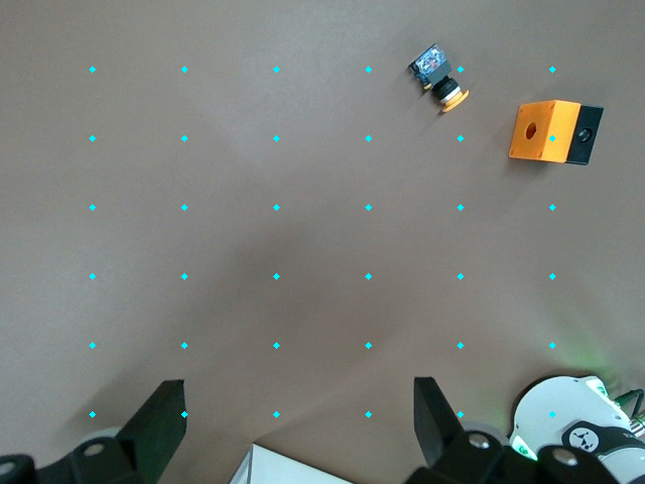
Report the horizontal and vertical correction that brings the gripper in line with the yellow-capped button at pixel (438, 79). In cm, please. Roughly 15.7cm right and 22.6cm up.
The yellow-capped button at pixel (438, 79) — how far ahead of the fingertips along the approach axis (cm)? Something like 34.8cm.
